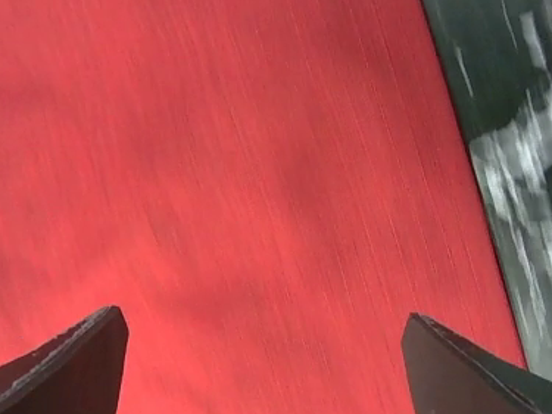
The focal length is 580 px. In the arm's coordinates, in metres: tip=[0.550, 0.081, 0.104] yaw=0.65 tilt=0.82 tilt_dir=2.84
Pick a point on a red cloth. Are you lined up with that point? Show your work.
Red cloth: pixel (165, 105)
Going straight down, the gripper lands at: (382, 256)
Offset right in the image ≈ -0.102 m
Offset up in the image ≈ 0.057 m
Image right, in the arm's axes = (cos(yaw), sin(yaw)) = (cos(0.65), sin(0.65)) = (0.796, 0.605)
Image up, in the arm's axes = (-sin(yaw), cos(yaw)) = (-0.605, 0.796)
Move = offset right × image right + offset up × image up = -0.102 × (0.796, 0.605) + 0.057 × (-0.605, 0.796) = (-0.116, -0.016) m
Goal = tip + move = (0.550, 0.081) + (-0.116, -0.016) = (0.434, 0.065) m
Length of the move = √((-0.116)² + (-0.016)²) = 0.117 m
Lined up (within 0.02 m)? 0.117 ≥ 0.02, so no
